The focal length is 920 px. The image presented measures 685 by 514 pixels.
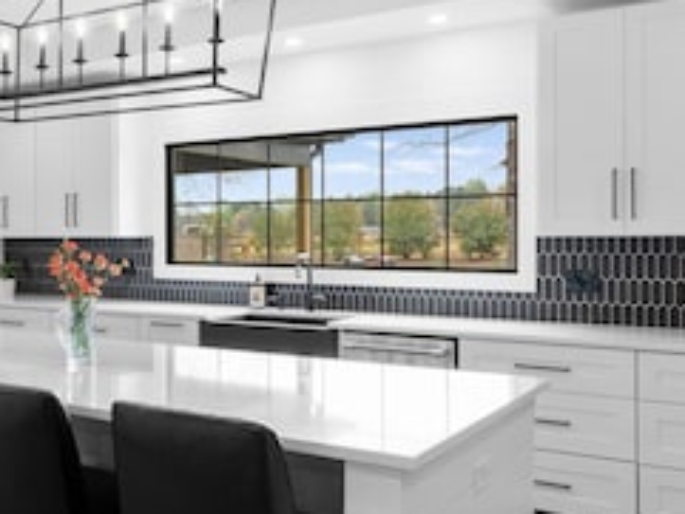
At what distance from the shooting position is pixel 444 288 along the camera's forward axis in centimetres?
519

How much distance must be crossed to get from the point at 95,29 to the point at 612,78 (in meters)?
2.89

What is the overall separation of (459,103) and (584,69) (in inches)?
31.4

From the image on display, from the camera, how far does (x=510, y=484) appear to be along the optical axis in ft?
8.90

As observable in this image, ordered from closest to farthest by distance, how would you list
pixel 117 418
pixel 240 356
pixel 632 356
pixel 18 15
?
pixel 117 418 → pixel 240 356 → pixel 632 356 → pixel 18 15

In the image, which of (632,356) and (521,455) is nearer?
(521,455)

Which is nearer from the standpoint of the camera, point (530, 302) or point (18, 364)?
point (18, 364)

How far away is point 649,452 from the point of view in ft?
13.3

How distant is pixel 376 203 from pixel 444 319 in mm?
817

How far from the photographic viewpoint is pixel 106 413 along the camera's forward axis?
2.33 m

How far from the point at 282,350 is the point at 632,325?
66.5 inches

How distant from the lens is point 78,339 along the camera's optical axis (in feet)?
9.96

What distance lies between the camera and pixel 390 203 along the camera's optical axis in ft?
17.6

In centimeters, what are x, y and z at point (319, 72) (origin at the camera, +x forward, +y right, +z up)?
(545, -16, 108)

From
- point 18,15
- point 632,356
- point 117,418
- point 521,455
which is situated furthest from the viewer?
point 18,15

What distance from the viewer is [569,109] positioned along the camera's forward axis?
450 cm

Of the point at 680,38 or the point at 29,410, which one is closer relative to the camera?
the point at 29,410

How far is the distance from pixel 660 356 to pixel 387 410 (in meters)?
1.99

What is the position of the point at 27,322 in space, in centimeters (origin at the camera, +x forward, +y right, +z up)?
(583, -210, -44)

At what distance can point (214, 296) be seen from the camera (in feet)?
19.3

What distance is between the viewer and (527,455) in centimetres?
286

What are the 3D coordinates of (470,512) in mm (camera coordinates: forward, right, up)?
(2402, 306, -647)

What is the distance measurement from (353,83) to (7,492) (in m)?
3.63
